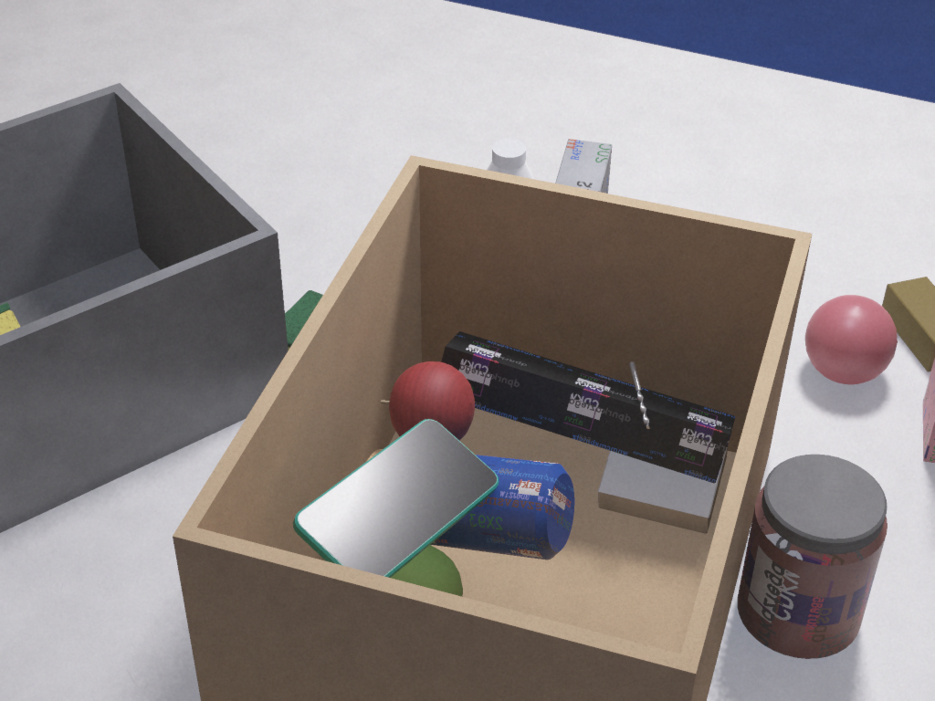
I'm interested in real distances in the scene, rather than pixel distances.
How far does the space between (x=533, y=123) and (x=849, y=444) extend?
0.521 m

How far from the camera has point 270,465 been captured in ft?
3.215

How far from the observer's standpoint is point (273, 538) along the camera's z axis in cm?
101.5

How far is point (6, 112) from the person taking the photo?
160.1cm

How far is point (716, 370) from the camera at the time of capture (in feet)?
3.900

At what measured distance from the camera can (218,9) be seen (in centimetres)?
176.5

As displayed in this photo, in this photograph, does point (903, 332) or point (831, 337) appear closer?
point (831, 337)

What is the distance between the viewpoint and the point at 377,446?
1.209 metres

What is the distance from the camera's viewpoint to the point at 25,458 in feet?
3.751

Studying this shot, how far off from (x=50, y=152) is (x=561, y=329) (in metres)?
0.462

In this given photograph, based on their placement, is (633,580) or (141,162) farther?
(141,162)

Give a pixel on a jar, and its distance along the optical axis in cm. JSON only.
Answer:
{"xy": [812, 556], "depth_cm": 101.8}

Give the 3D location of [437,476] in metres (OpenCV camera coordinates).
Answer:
(-0.019, 0.082, 1.018)

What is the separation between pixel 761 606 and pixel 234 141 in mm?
766

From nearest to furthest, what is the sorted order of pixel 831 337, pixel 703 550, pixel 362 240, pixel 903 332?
pixel 362 240 < pixel 703 550 < pixel 831 337 < pixel 903 332

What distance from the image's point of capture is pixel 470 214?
1167 mm

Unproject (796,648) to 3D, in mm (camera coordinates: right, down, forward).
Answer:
(228, 206, 1076)

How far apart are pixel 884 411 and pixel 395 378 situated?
15.93 inches
